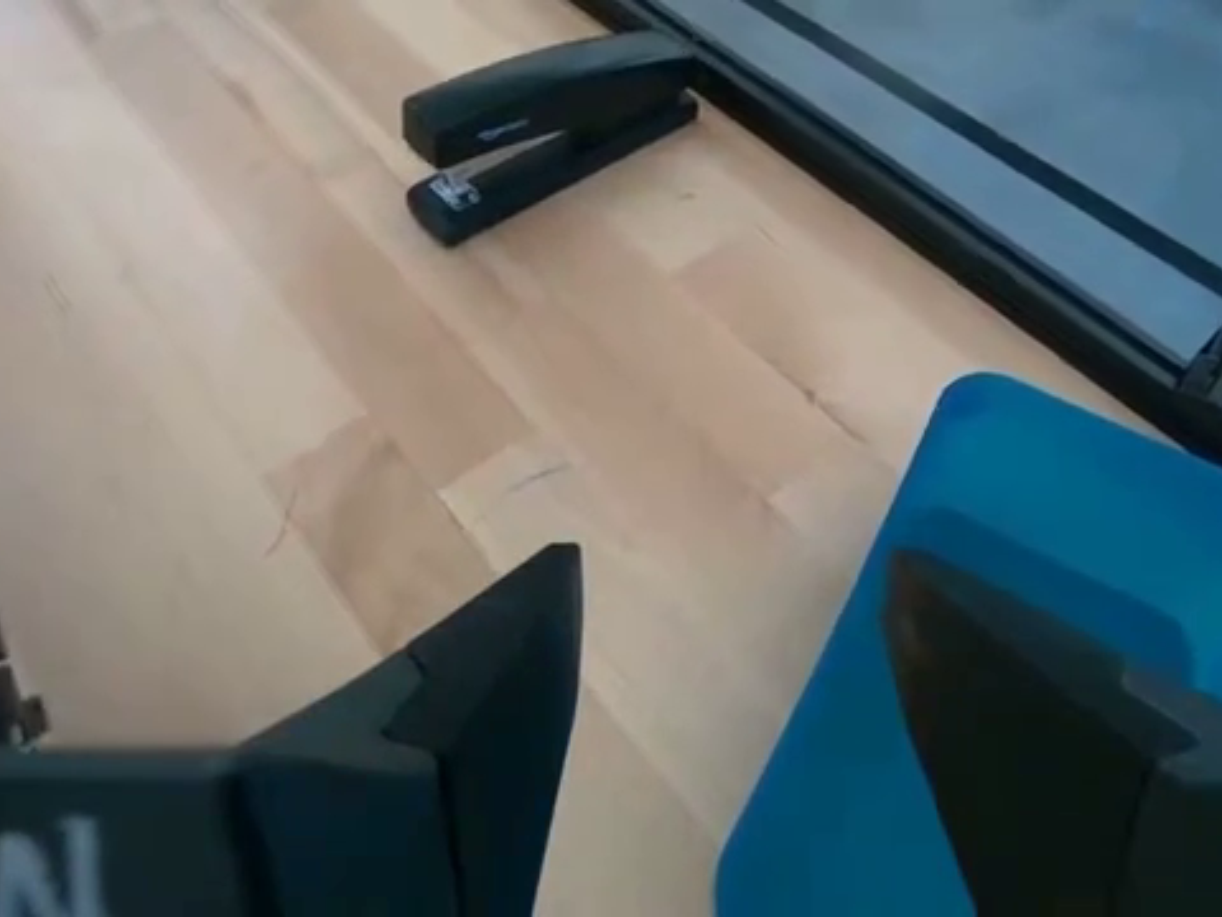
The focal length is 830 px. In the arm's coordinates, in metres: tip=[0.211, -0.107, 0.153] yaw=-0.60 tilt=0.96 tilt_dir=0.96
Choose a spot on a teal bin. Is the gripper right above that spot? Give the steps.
Teal bin: at (1111, 523)
Where the gripper would land: (681, 830)
Error right in the picture ≈ 0.145 m
Error up in the picture ≈ 0.092 m
Picture right, in the arm's axes = (cos(yaw), sin(yaw)) = (cos(-0.60), sin(-0.60)) = (0.825, -0.565)
Picture up, in the arm's axes = (-sin(yaw), cos(yaw)) = (0.565, 0.825)
Move = error right × picture right + error up × picture up = 0.145 × (0.825, -0.565) + 0.092 × (0.565, 0.825) = (0.172, -0.006) m
Goal = tip + move = (0.211, -0.107) + (0.172, -0.006) = (0.383, -0.113) m
Distance to move = √(0.172² + (-0.006)²) = 0.172 m
Lined up (within 0.02 m)? 0.172 ≥ 0.02, so no
